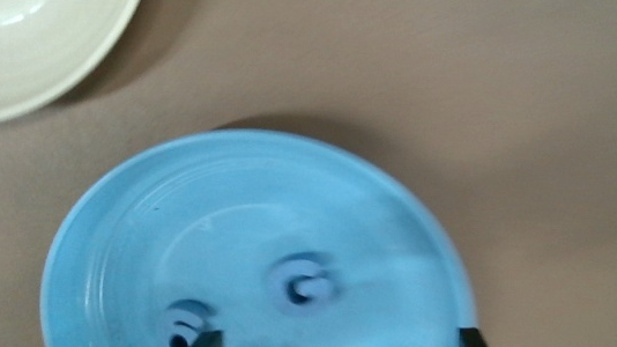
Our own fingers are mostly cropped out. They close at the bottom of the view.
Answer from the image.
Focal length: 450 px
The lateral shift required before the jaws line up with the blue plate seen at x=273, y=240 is 1.4 inches left.
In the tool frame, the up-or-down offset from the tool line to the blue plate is 0.9 inches up.
